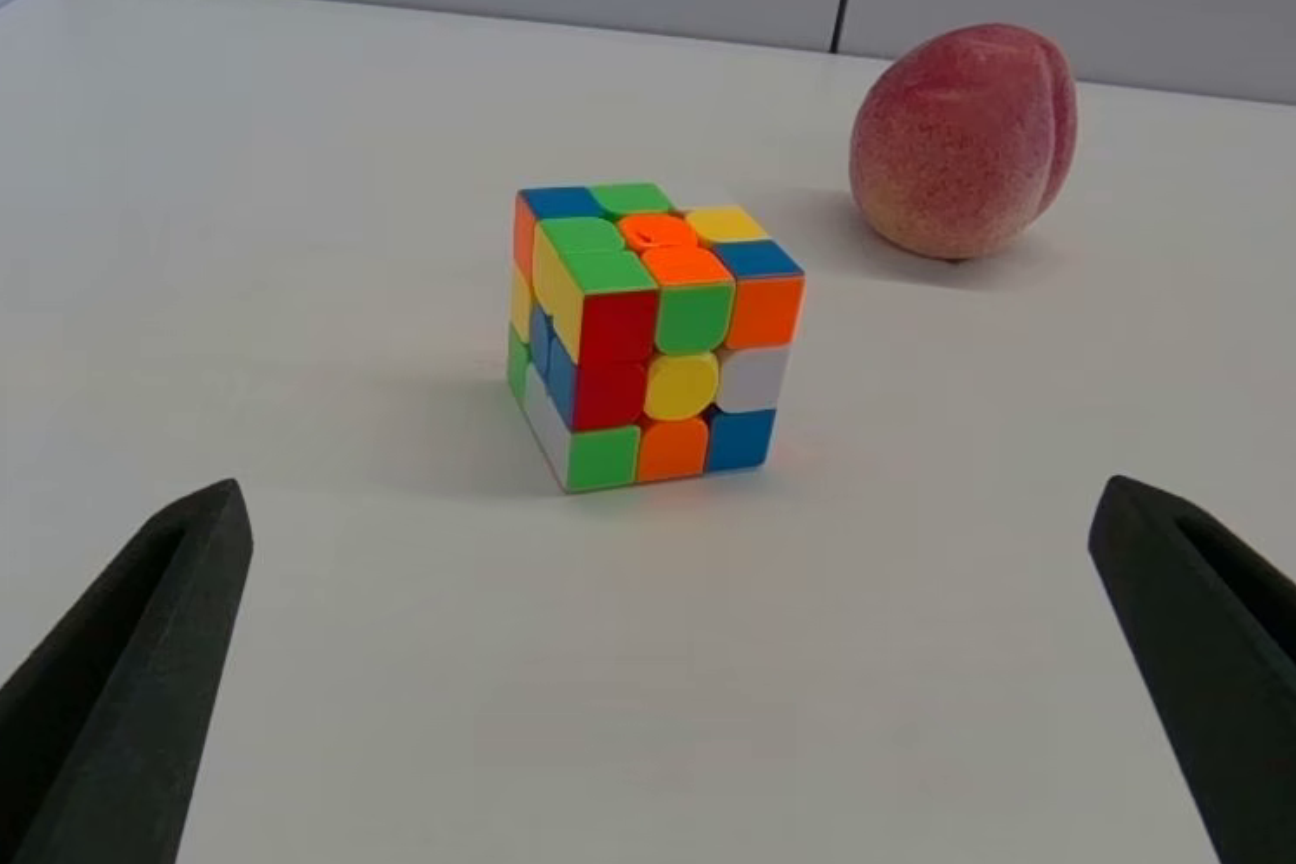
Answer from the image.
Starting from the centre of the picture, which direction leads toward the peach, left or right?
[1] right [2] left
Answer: [1] right
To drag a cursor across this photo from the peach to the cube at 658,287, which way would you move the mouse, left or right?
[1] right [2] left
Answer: [2] left
